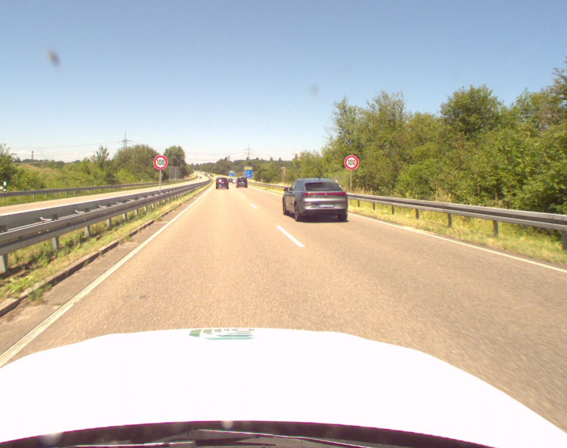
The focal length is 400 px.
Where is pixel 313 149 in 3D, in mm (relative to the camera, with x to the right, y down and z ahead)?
(3438, -9530, 52302)

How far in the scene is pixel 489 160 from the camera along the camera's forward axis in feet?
54.1

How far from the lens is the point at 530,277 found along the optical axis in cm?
672

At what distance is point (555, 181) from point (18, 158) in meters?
33.4

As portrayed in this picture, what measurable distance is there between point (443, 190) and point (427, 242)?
31.3ft

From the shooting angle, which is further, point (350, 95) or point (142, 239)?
point (350, 95)

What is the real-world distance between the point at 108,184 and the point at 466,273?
167 ft

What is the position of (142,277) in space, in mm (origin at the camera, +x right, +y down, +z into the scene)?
(-2210, 816, 6096)

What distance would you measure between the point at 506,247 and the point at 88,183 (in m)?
47.3

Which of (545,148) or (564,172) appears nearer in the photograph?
(564,172)

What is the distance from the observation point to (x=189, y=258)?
768cm

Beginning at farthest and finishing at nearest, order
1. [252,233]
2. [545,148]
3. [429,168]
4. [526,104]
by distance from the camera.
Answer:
[526,104], [429,168], [545,148], [252,233]

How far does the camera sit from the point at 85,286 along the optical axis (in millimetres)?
5460

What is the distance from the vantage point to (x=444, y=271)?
23.0 feet

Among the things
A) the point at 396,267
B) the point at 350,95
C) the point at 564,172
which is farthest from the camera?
the point at 350,95

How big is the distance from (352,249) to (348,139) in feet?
108

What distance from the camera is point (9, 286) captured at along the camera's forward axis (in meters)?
4.85

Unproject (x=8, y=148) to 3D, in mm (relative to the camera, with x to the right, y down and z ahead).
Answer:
(-21586, -5722, 28130)

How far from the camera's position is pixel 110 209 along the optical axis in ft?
34.6

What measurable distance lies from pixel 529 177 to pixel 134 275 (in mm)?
14361

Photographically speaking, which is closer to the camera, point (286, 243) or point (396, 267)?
point (396, 267)

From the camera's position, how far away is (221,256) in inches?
308

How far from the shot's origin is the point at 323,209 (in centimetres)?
1316
